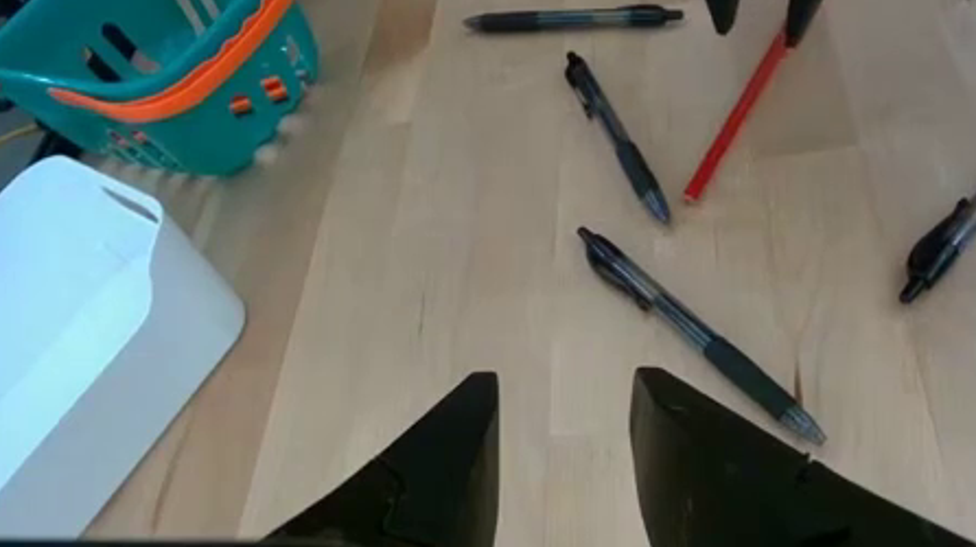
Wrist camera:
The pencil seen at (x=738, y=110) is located 29.3 centimetres from the end effector's fingertips.
